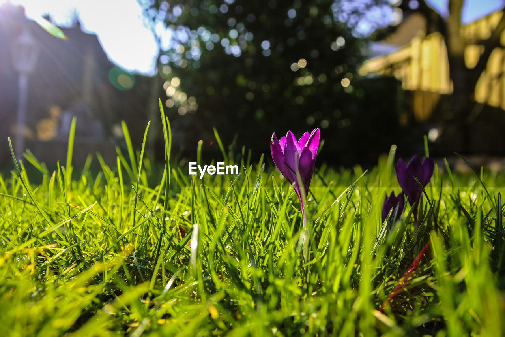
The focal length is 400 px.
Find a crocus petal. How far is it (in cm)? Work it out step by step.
Position in the image: (280, 159)
Endpoints: (272, 135), (290, 182)
Size in the image = sqrt((290 - 272)^2 + (182 - 135)^2) = 50 px
Physical size ≈ 3.9 cm
Depth = focal length * physical size / size in the image = 400 * 3.9 / 50 = 31.2 cm
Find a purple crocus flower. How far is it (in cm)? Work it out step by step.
Position in the image: (296, 158)
Endpoints: (290, 131), (302, 209)
Size in the image = sqrt((302 - 290)^2 + (209 - 131)^2) = 79 px
Physical size ≈ 6.1 cm
Depth = focal length * physical size / size in the image = 400 * 6.1 / 79 = 30.9 cm
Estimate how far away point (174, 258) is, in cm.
33.1
